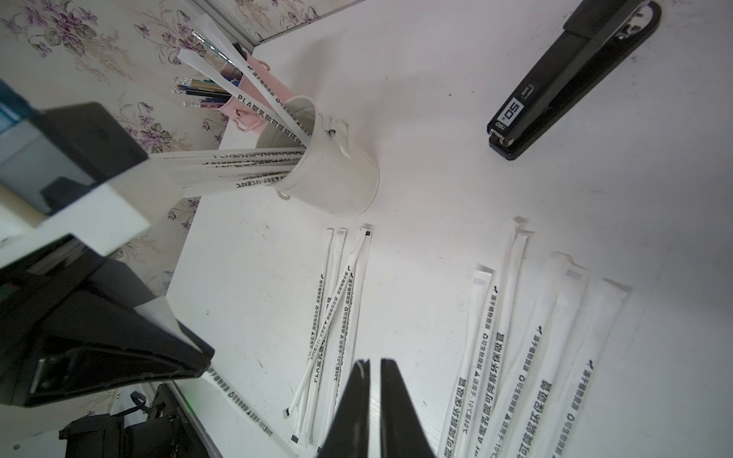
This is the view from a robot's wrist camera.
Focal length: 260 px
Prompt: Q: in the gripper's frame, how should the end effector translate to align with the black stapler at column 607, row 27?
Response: Right by 6.7 inches, up by 4.9 inches

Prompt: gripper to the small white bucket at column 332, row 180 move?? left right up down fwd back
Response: Left by 1.6 inches, up by 0.4 inches, forward by 7.8 inches

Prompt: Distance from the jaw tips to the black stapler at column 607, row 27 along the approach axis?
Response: Roughly 6.4 inches

